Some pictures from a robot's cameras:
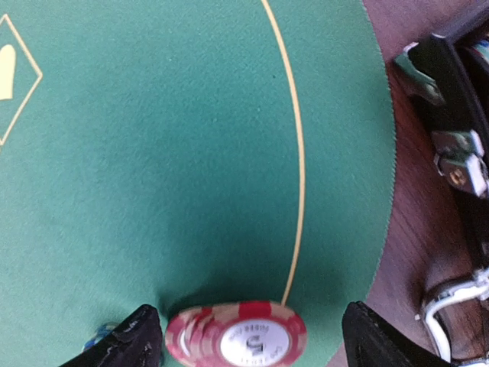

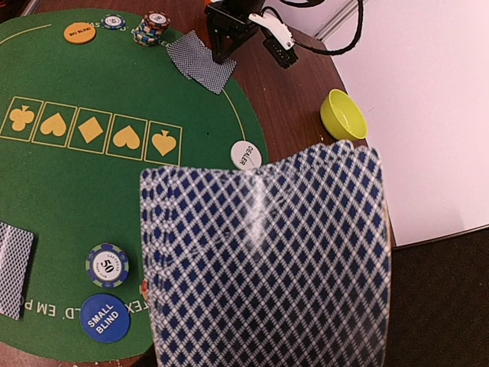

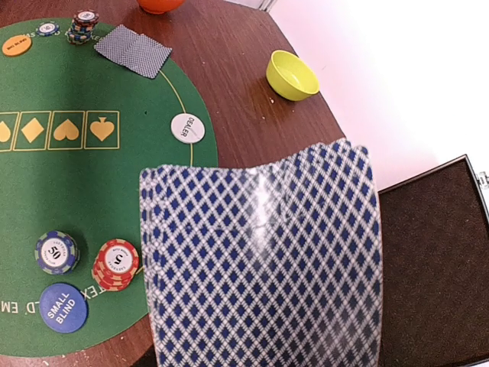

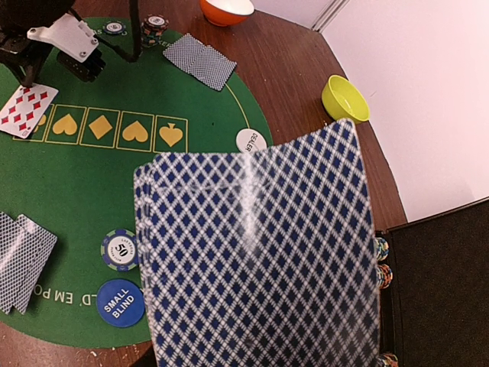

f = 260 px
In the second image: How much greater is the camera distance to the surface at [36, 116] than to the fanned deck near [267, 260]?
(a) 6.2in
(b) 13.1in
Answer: (a)
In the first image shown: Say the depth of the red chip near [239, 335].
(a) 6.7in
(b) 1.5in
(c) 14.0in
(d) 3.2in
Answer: (d)
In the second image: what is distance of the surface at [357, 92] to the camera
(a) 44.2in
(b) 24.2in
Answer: (b)
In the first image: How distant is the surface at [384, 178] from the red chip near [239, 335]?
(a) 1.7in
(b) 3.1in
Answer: (b)
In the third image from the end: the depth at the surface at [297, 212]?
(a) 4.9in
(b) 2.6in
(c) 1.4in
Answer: (b)
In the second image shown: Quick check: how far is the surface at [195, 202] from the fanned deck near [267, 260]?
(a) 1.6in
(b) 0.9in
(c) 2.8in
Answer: (b)
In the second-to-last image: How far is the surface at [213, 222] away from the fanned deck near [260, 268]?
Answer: 0.7in
